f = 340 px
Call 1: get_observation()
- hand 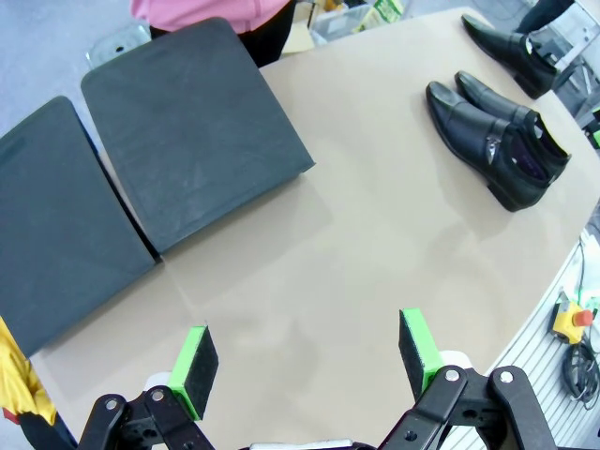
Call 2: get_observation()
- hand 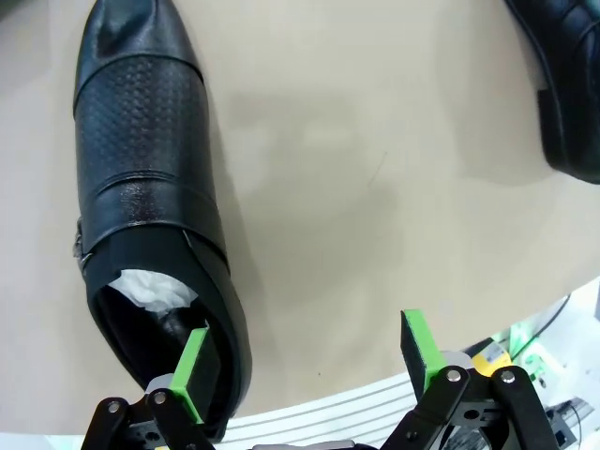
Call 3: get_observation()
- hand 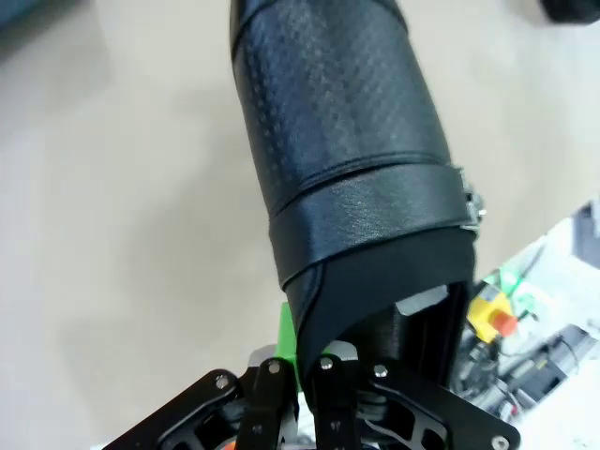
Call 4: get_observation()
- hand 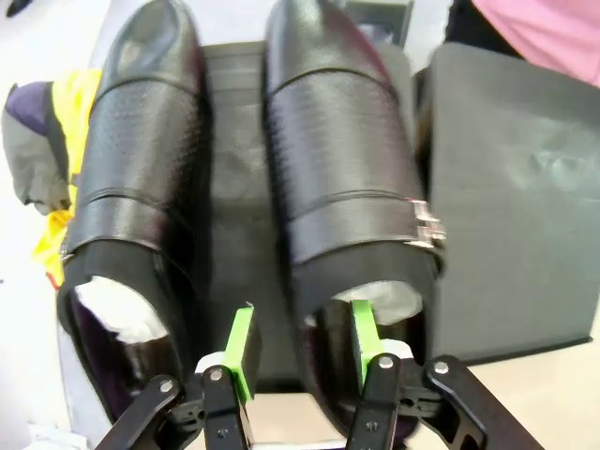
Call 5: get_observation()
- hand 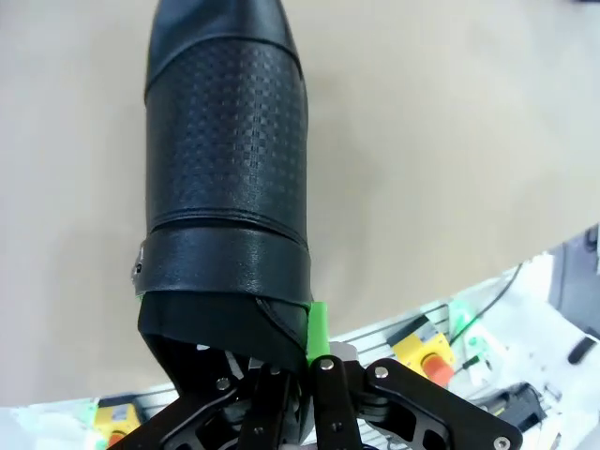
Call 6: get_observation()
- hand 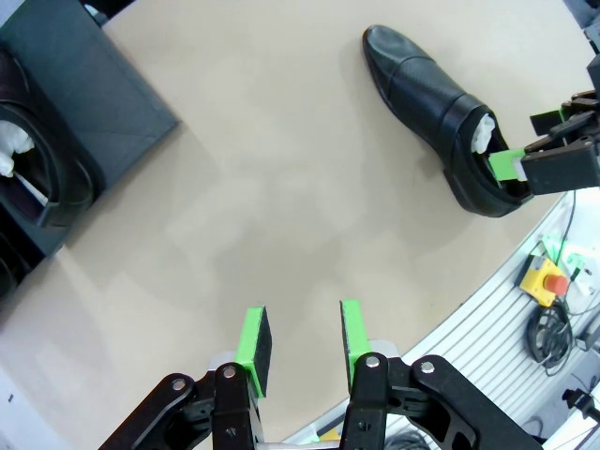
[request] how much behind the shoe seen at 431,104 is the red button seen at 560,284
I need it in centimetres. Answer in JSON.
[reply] {"result_cm": 15.3}
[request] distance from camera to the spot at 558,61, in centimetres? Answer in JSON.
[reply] {"result_cm": 41.5}
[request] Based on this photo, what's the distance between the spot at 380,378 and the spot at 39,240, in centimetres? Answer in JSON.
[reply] {"result_cm": 38.0}
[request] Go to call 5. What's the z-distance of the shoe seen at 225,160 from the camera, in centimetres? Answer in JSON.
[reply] {"result_cm": 10.5}
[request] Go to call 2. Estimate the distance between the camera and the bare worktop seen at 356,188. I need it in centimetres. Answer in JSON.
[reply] {"result_cm": 22.8}
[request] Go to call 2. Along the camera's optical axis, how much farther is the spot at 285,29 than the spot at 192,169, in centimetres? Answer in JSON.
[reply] {"result_cm": 3.7}
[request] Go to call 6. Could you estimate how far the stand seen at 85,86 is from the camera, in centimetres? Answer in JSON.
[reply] {"result_cm": 27.2}
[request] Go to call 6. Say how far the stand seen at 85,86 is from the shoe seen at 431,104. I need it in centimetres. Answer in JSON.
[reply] {"result_cm": 36.5}
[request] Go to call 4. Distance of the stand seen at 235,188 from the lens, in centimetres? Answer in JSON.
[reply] {"result_cm": 22.2}
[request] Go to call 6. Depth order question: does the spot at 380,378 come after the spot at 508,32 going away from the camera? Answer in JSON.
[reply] {"result": false}
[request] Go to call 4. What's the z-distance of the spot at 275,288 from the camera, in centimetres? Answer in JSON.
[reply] {"result_cm": 23.2}
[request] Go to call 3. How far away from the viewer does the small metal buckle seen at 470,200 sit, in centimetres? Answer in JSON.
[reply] {"result_cm": 10.3}
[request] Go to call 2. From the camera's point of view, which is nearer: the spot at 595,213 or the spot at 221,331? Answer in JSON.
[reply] {"result": "spot at 221,331"}
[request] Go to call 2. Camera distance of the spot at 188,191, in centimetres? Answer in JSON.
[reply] {"result_cm": 15.0}
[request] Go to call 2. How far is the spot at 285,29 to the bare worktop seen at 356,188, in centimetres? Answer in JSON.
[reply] {"result_cm": 11.7}
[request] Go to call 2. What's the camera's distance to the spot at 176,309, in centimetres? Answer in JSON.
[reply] {"result_cm": 16.8}
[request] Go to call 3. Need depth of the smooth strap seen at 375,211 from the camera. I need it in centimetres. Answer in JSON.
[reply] {"result_cm": 9.3}
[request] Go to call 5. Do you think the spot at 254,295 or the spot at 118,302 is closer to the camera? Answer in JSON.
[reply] {"result": "spot at 254,295"}
